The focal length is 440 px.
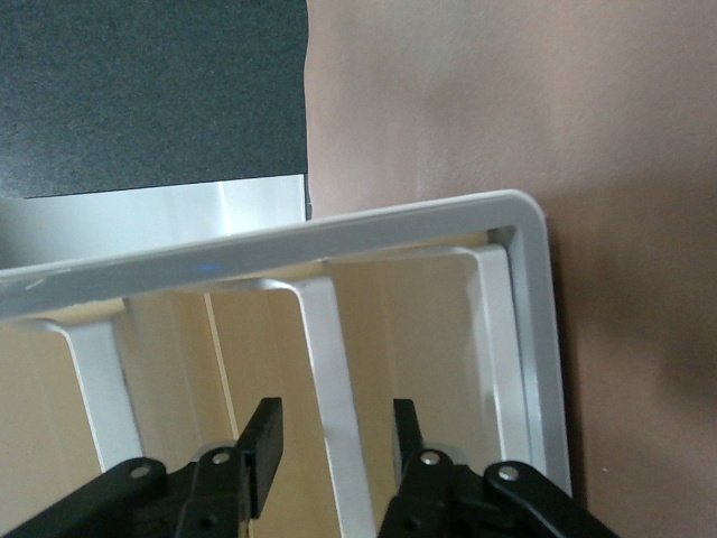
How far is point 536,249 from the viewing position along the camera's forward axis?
0.159 meters

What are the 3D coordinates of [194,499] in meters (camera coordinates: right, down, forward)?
(-0.037, 0.050, 0.096)

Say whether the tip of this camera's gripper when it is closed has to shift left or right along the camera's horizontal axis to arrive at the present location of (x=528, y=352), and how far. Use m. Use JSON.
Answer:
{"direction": "right", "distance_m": 0.073}

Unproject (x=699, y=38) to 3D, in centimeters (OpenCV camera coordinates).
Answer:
(8.5, -5.9, 10.8)

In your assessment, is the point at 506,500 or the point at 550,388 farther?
the point at 550,388

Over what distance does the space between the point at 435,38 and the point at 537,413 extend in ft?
0.624

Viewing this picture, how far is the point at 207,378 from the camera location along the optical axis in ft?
0.685

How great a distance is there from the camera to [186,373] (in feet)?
0.627

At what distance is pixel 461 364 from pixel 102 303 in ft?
0.495

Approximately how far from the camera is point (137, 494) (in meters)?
0.103

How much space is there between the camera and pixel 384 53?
0.957 feet

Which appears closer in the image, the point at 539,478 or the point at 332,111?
the point at 539,478

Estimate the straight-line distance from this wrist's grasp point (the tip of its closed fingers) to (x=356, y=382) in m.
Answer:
0.065

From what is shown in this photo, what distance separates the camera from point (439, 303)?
0.702 ft

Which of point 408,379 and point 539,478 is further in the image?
point 408,379

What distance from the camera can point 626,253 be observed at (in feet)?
0.450

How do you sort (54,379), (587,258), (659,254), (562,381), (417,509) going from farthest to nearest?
1. (54,379)
2. (562,381)
3. (587,258)
4. (659,254)
5. (417,509)

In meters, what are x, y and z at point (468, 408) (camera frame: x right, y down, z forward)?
(0.051, 0.064, 0.205)

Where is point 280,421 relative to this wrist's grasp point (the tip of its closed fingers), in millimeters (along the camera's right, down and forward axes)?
(-21, -6, 1)

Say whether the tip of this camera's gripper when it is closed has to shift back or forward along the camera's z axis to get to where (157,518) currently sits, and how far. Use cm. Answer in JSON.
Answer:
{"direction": "back", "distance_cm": 6.0}

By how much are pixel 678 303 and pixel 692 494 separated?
0.189ft

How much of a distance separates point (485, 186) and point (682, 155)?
9.3 centimetres

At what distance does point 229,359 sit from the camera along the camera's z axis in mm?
217

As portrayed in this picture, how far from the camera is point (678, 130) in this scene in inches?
4.57

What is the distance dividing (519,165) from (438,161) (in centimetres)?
7.1

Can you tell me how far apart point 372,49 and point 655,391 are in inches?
10.94

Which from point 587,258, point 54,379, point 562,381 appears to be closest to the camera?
point 587,258
